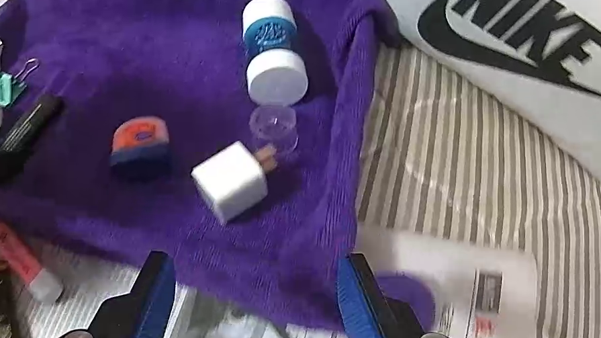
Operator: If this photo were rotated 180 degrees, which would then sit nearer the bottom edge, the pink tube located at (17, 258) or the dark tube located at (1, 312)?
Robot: The pink tube.
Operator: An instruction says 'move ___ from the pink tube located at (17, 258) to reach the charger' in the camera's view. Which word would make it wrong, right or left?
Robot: Left.
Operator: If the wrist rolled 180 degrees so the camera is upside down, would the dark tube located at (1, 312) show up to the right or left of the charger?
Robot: Right.
